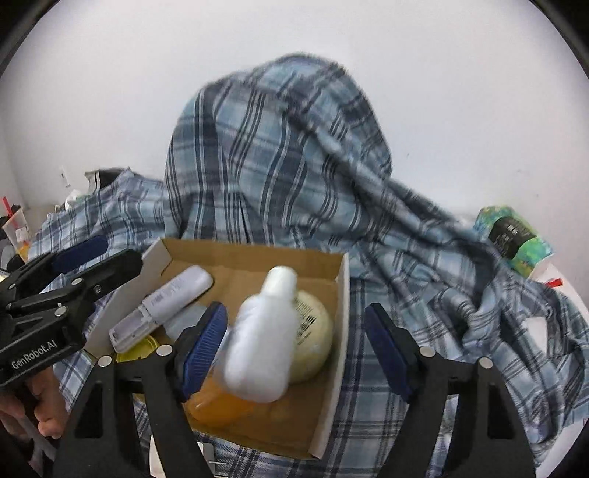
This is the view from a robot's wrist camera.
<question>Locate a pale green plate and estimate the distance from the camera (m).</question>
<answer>I don't see a pale green plate.</answer>
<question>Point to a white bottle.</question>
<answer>[263, 342]</answer>
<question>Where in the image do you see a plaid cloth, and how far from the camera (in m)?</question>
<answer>[287, 147], 0.197 metres</answer>
